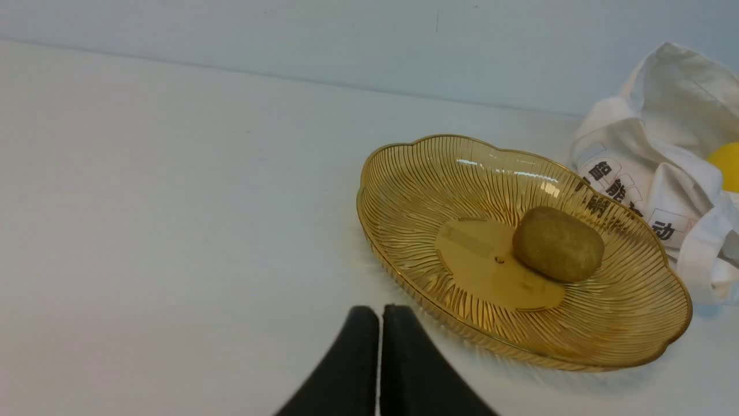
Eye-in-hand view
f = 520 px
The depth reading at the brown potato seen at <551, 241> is 0.399 m.
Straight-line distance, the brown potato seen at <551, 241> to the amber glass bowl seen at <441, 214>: 0.093 m.
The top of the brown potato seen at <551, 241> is 0.046 m above the work surface.
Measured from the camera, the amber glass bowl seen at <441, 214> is 0.448 m away.
